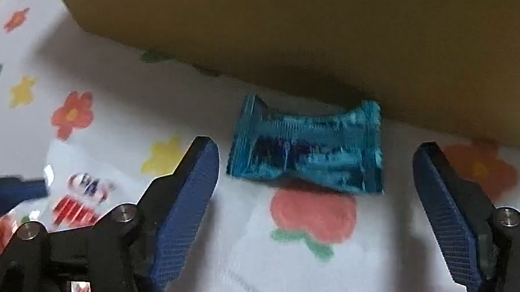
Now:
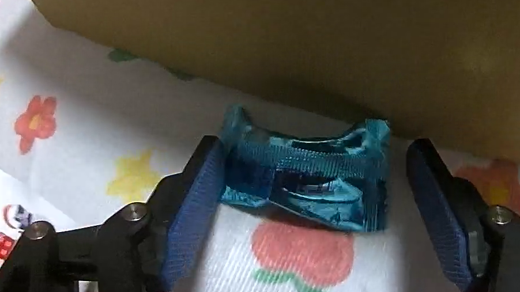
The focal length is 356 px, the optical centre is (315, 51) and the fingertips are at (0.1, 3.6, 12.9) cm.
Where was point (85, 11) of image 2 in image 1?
[123, 18]
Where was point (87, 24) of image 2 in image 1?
[118, 30]
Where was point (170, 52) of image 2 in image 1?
[195, 53]
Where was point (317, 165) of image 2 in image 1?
[323, 139]
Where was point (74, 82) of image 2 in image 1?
[109, 81]
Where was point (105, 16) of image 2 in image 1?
[135, 24]
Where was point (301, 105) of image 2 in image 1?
[307, 92]
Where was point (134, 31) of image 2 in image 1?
[162, 36]
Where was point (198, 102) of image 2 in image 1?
[221, 94]
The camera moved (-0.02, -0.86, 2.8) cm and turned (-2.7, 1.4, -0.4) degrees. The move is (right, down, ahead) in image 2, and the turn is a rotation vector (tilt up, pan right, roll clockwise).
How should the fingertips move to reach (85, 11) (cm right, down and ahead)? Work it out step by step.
Same point in image 1: (123, 18)
Lens distortion: too large to triangulate
Depth by eye: about 14.5 cm
Right of the camera: about -11.1 cm
Down from the camera: about -1.9 cm
Offset = (right, down, depth) - fingertips = (-11.1, -1.9, 14.5) - (0.1, 3.6, 12.9) = (-11.2, -5.5, 1.6) cm
Would closing now pinch that exact spot? no
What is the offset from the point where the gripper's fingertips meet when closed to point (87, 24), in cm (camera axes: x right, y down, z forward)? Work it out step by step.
Same point in image 1: (118, 30)
Lens distortion: too large to triangulate
Depth by eye: about 15.8 cm
Right of the camera: about -11.9 cm
Down from the camera: about -1.4 cm
Offset = (right, down, depth) - fingertips = (-11.9, -1.4, 15.8) - (0.1, 3.6, 12.9) = (-12.0, -5.0, 2.9) cm
Would closing now pinch that exact spot? no
